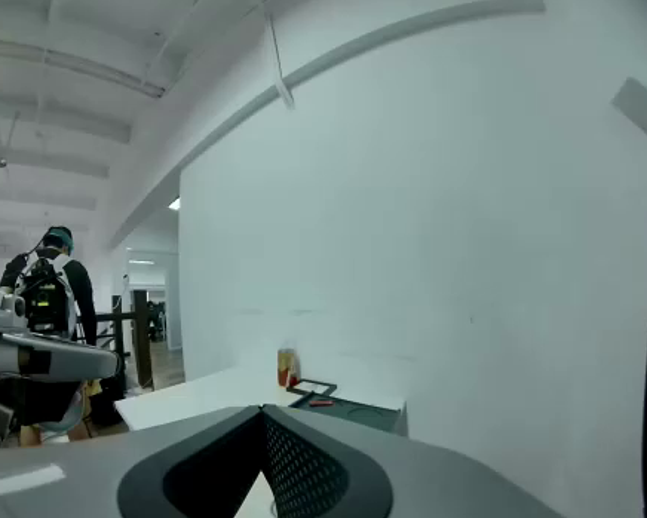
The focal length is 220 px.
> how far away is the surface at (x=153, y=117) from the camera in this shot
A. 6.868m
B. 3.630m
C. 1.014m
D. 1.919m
D.
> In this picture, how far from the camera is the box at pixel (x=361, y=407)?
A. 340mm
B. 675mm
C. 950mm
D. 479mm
D.
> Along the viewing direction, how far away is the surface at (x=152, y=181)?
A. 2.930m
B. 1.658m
B.
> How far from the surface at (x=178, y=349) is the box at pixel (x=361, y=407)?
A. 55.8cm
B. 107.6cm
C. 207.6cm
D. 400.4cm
D.
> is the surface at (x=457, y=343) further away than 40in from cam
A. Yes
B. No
B.
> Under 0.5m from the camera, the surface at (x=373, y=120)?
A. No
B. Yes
A.
